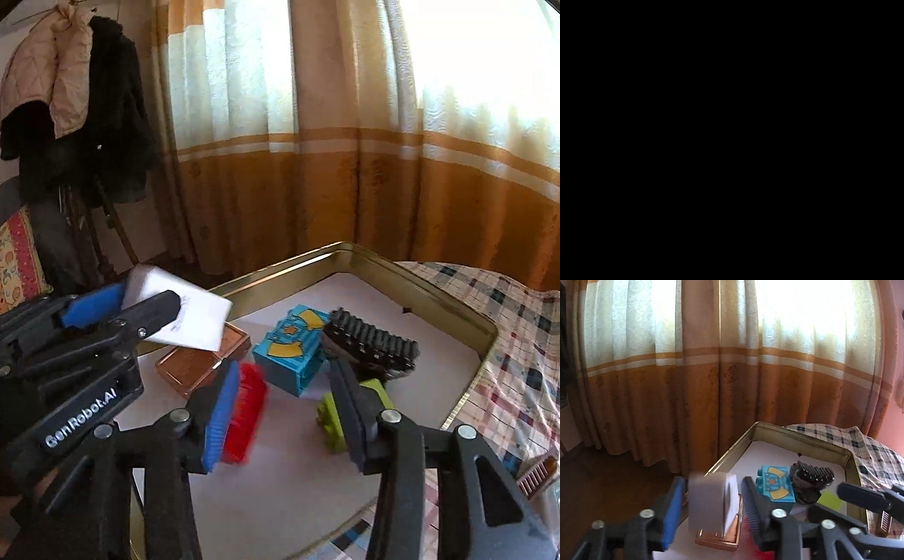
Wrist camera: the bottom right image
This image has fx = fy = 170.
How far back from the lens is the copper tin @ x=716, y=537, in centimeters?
13
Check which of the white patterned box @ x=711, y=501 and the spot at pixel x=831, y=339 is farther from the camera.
spot at pixel x=831, y=339
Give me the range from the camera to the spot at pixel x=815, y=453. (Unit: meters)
0.29
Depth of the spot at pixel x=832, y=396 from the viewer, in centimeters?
61
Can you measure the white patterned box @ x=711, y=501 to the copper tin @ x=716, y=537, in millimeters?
70
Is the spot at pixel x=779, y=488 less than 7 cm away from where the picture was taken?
no
